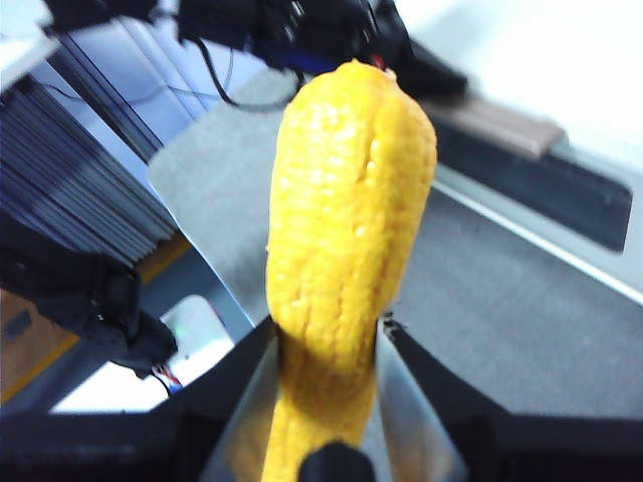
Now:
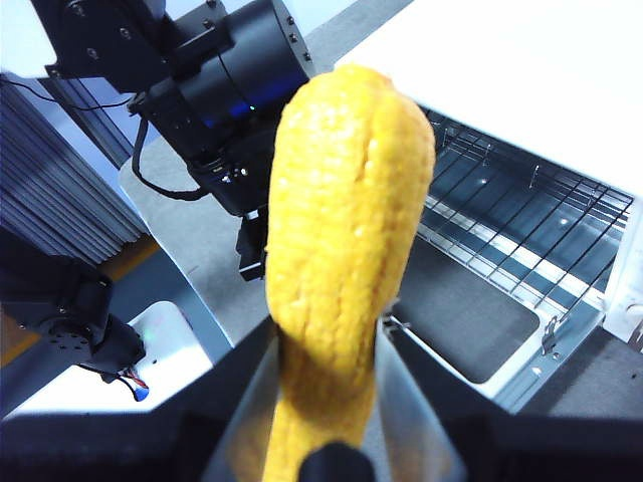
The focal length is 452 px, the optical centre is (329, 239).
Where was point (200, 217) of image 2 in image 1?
[227, 209]
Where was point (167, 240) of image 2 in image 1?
[195, 235]
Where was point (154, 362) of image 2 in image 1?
[186, 357]
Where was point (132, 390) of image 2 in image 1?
[165, 386]
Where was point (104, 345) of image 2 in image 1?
[138, 340]
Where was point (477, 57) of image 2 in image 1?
[513, 22]
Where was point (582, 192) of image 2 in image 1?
hidden
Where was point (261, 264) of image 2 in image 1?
hidden
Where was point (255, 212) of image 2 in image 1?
hidden
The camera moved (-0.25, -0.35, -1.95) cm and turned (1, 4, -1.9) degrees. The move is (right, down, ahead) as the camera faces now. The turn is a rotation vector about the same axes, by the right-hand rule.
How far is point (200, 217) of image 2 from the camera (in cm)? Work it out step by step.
Match in image 1: (227, 209)
Lens distortion: small
With the camera's turn undone = (227, 209) rotated by (-1, -4, 1.9) degrees = (194, 212)
Disparity in x = 194 - 200 = -6 px, too small to triangulate
Depth by eye ≈ 67.6 cm
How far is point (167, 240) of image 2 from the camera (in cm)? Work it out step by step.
Match in image 1: (195, 235)
Lens distortion: small
With the camera's turn undone = (195, 235) rotated by (-1, -4, 1.9) degrees = (160, 238)
Disparity in x = 160 - 167 = -7 px, too small to triangulate
Depth by eye ≈ 66.9 cm
